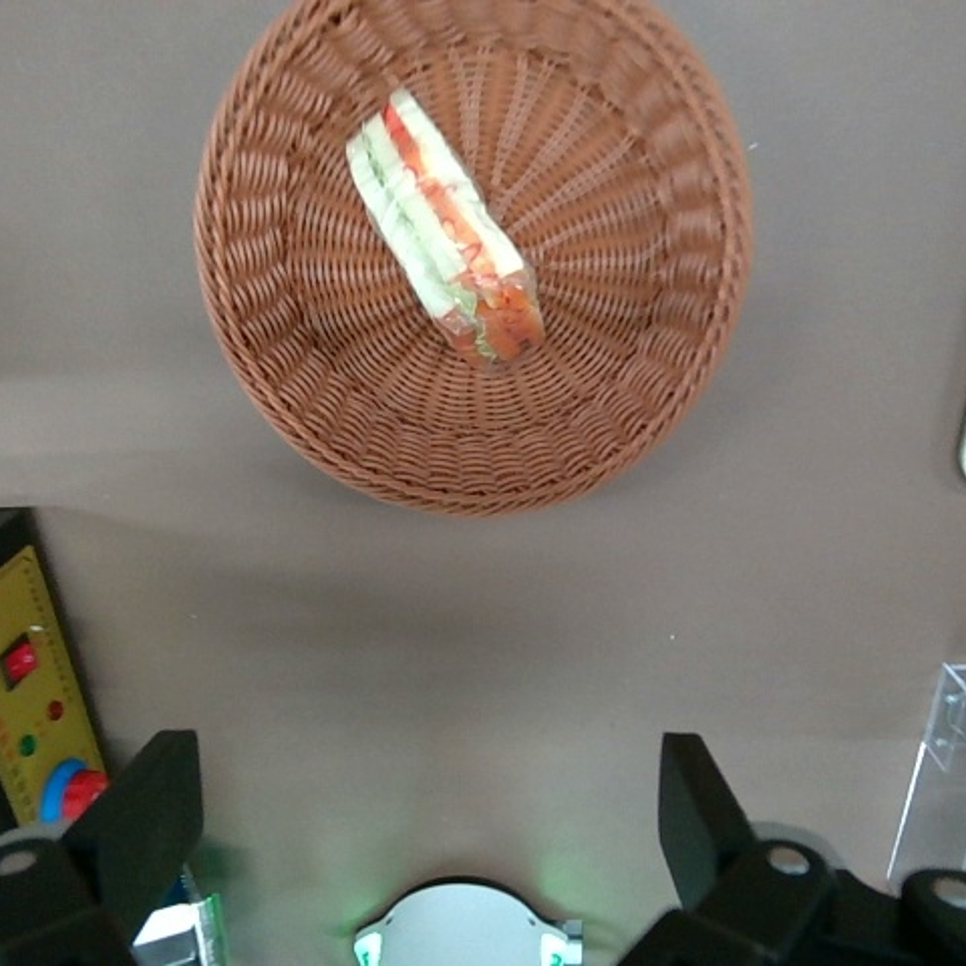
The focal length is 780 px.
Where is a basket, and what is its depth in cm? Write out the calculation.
Pixel: (584, 115)
Edges: (198, 257), (749, 257)
Apparent size = 749 - 198 = 551 px
True size ≈ 29.1 cm
Depth = focal length · true size / apparent size = 780 · 29.1 / 551 = 41.2 cm
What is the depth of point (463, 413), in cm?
48.8
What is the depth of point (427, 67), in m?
0.416
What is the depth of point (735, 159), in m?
0.392
